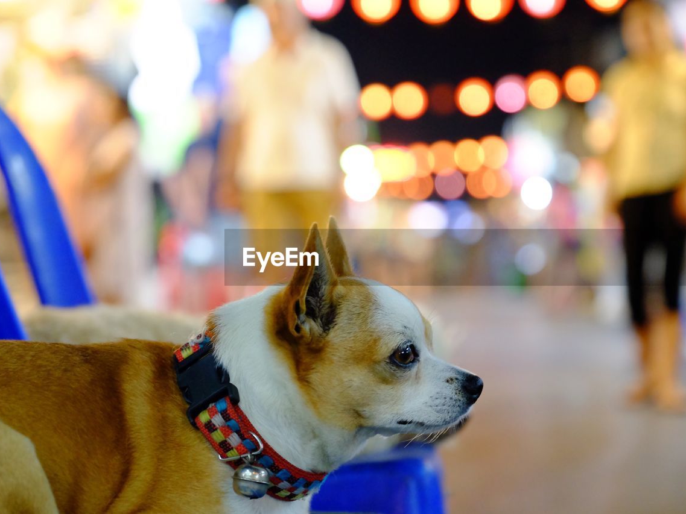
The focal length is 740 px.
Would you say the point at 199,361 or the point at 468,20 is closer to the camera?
the point at 199,361

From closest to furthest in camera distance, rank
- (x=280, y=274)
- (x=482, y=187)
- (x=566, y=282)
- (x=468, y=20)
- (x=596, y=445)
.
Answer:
(x=280, y=274)
(x=596, y=445)
(x=566, y=282)
(x=468, y=20)
(x=482, y=187)

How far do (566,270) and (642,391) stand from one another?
7.11m

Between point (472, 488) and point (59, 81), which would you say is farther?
point (59, 81)

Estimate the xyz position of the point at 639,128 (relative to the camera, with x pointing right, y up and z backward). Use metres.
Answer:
(1.50, 0.65, -3.77)

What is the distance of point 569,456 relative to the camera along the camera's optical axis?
291 cm

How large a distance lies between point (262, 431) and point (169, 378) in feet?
0.52

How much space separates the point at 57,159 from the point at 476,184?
94.3ft

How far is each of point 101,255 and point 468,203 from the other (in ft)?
102

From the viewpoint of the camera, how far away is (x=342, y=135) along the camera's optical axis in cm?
348

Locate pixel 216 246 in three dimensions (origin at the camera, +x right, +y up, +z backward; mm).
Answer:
(-969, 83, -5692)

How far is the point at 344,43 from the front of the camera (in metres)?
14.6

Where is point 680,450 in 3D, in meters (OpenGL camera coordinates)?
(1.35, -0.77, -2.98)

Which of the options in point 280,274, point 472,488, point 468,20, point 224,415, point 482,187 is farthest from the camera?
point 482,187

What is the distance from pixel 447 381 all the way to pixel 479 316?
866 centimetres

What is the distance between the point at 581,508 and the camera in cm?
230

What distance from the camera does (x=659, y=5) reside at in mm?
3846

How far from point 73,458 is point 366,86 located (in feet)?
51.9

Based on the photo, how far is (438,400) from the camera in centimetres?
113

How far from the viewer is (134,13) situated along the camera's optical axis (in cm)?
585

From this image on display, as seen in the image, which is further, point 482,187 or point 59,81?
point 482,187

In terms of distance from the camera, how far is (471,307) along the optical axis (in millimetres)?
11445

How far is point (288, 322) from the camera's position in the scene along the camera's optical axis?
42.0 inches
